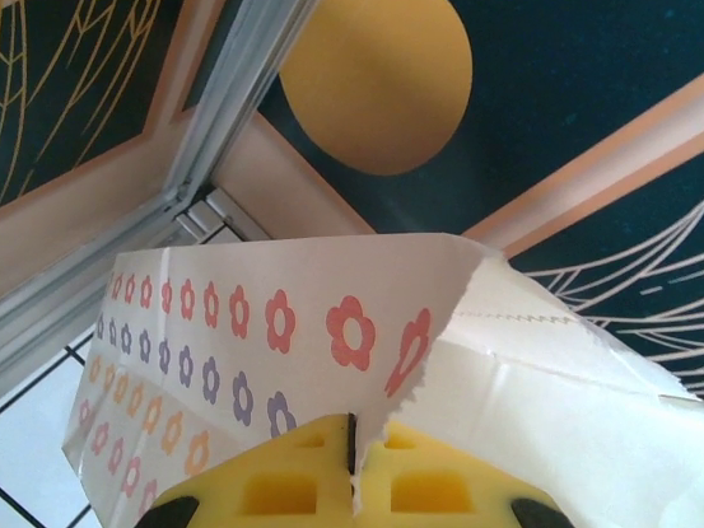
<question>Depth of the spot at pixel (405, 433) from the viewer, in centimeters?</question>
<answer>I'd estimate 8.3 cm.</answer>
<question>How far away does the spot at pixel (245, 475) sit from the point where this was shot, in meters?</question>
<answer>It's about 0.071 m away.</answer>
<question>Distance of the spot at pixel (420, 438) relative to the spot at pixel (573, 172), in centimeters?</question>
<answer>33.3 cm</answer>
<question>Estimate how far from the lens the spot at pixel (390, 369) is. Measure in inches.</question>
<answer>4.0 in or so.</answer>
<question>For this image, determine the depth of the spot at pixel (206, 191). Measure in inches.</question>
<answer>Roughly 22.6 in from the viewpoint.</answer>
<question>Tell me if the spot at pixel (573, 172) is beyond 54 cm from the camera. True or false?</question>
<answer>False.</answer>
